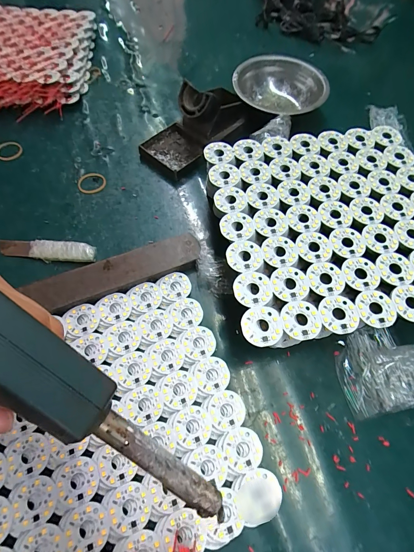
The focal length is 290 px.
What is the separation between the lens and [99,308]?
0.914 ft

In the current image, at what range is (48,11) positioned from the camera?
45.1 cm

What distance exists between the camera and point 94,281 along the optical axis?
0.916 ft

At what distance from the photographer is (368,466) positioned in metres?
0.23

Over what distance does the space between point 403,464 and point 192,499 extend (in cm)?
19.7

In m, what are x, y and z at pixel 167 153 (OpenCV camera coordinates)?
(-0.051, -0.158, 0.372)

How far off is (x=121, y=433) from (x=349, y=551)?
210 millimetres

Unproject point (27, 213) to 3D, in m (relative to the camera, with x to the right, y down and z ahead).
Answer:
(-0.206, -0.072, 0.332)

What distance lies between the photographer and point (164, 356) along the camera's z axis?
262 mm

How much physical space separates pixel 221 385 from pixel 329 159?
247 mm

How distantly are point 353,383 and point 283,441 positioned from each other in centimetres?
8.2

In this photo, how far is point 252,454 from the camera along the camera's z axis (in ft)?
0.76

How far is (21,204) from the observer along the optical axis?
1.102 feet

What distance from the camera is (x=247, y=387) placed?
26.0 cm

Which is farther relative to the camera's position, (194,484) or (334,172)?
(334,172)

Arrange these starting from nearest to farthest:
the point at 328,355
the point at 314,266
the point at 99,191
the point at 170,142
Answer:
the point at 314,266 < the point at 328,355 < the point at 99,191 < the point at 170,142

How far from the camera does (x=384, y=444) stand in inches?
9.53

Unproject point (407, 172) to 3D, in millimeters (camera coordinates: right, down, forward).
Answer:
(201, -103, 289)

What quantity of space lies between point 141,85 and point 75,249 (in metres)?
0.30

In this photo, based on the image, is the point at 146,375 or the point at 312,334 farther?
the point at 146,375

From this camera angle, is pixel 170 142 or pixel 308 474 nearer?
pixel 308 474

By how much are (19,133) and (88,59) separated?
0.17 meters

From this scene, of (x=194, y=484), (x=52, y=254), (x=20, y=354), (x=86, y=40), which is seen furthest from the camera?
(x=86, y=40)
